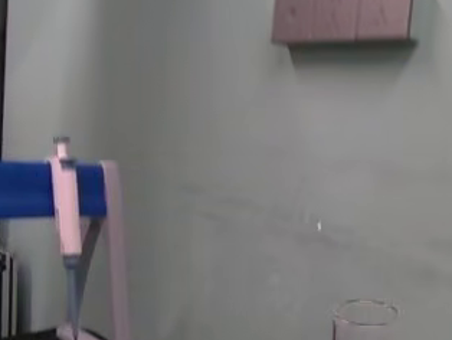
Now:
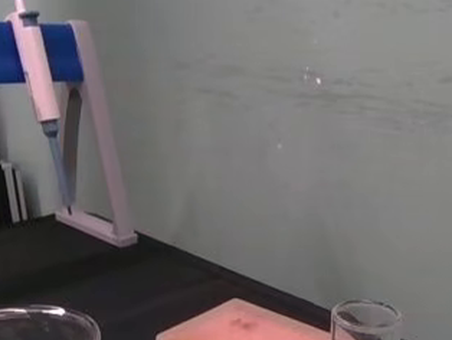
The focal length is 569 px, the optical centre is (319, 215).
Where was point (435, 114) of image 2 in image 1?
[424, 273]
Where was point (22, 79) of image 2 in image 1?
[51, 214]
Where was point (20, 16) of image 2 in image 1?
[60, 161]
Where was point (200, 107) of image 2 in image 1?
[205, 230]
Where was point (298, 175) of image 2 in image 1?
[291, 308]
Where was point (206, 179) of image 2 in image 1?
[202, 298]
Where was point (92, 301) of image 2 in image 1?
out of view
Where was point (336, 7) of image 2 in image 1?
[341, 164]
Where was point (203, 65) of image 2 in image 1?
[212, 193]
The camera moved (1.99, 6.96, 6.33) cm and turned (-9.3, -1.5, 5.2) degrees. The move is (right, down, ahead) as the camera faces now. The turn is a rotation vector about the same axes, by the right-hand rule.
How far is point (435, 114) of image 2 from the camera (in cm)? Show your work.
Same point in image 1: (424, 273)
Lens distortion: small
Corrected for the turn = (424, 273) rotated by (9.3, 1.5, -5.2) degrees = (440, 170)
Disparity in y = 170 - 114 = 56 px
Pixels from centre = 170 - 215 = -45 px
Depth = (focal length * move down - pixels from centre * move ahead) / disparity = (569 * 6.96 - (-45) * 6.33) / 56 = (3960.24 - (-284.85)) / 56 = 4245.09 / 56 = 75.8 cm
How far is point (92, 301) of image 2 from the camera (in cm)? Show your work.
Same point in image 1: out of view, so can't triangulate
Depth by eye: about 57.2 cm
